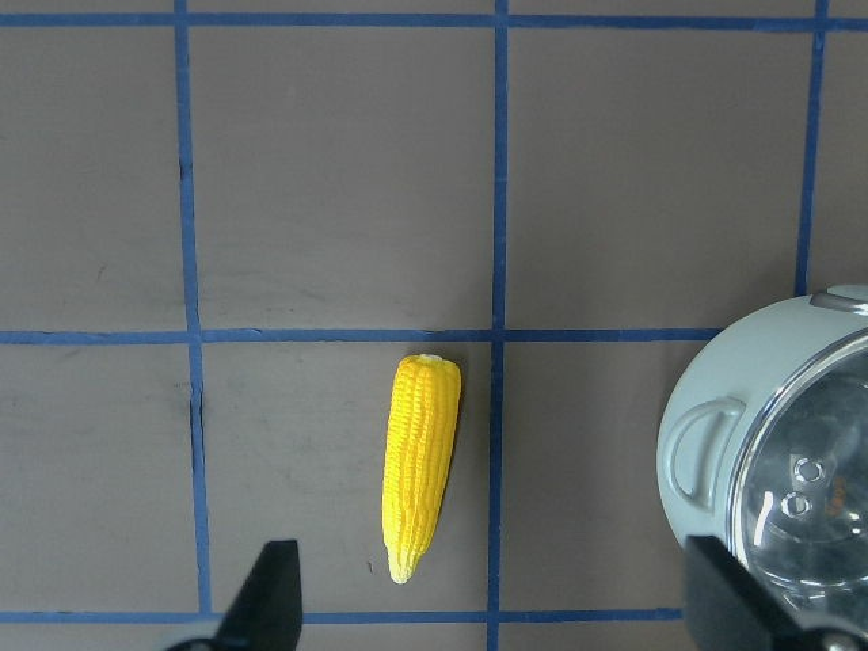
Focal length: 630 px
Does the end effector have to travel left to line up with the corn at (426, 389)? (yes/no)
Yes
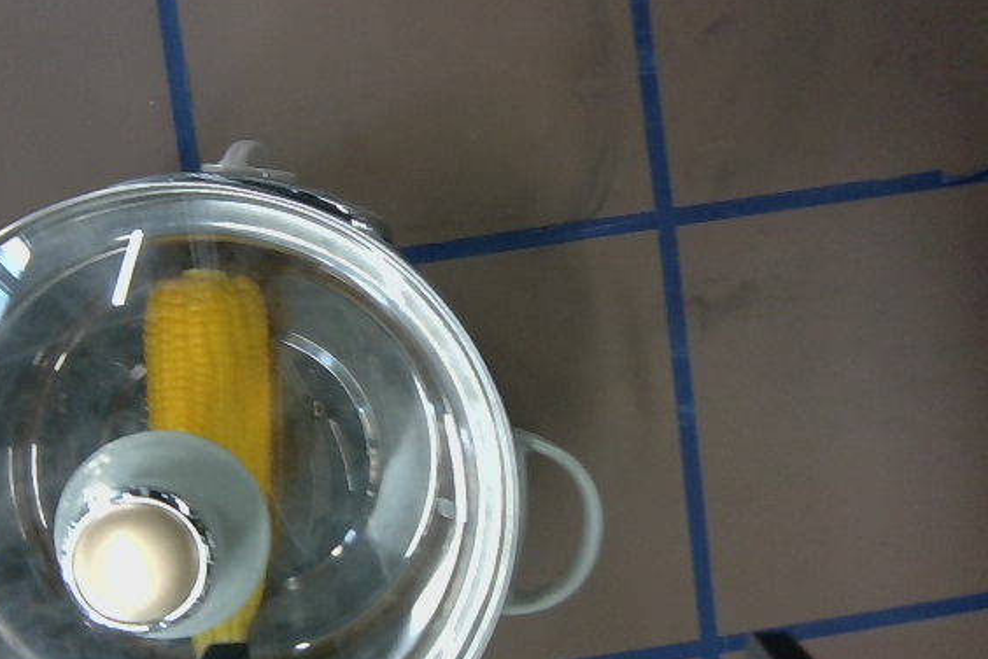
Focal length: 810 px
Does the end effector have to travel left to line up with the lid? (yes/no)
Yes
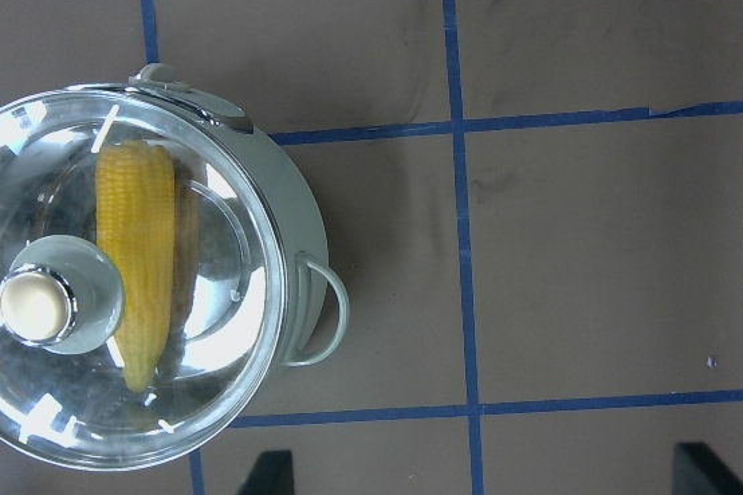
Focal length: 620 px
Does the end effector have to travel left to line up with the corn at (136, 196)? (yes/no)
Yes
